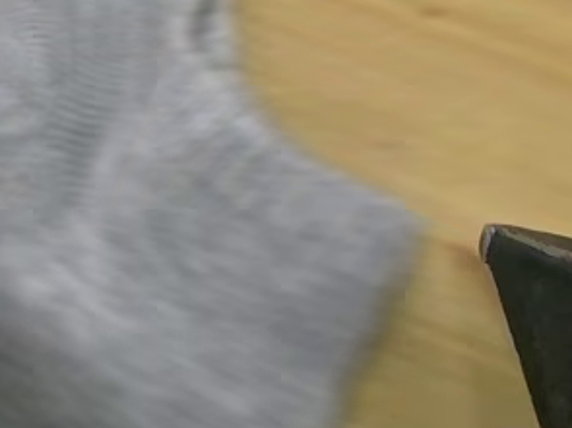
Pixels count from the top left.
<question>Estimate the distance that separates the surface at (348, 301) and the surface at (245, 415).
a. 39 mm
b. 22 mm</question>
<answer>b</answer>
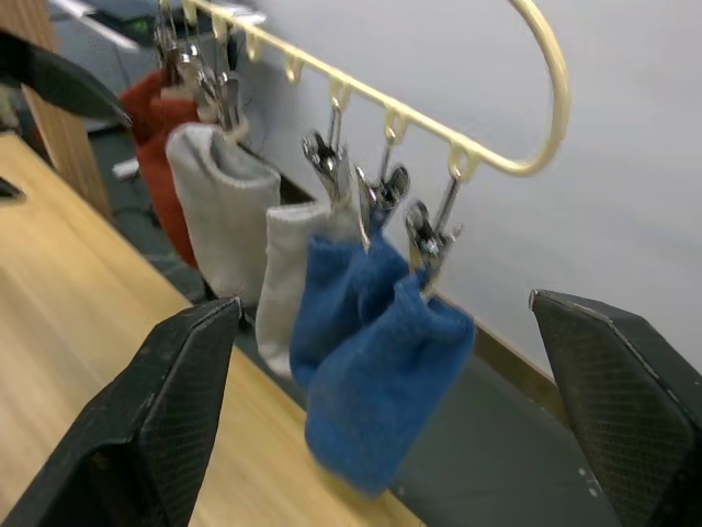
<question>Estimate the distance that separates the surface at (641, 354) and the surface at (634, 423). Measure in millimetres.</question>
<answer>11 mm</answer>
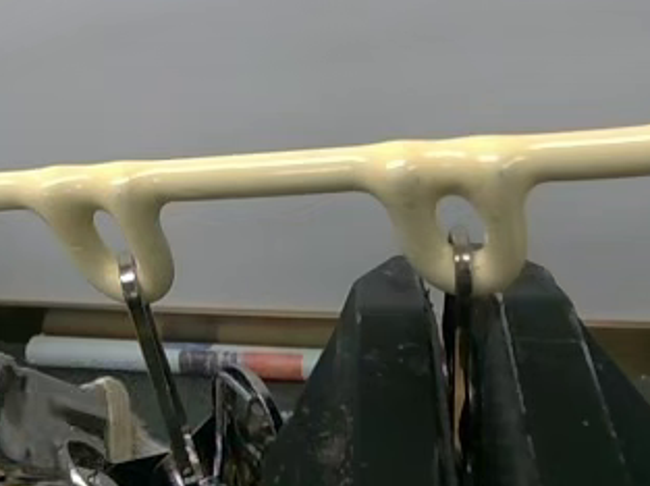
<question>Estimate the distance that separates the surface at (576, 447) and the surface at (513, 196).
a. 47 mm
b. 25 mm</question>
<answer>b</answer>
